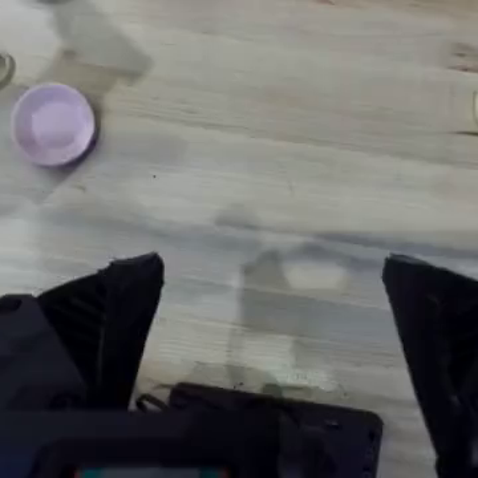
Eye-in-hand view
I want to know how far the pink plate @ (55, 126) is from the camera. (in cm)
46.6cm.

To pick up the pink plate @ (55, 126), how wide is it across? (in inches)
3.1in.

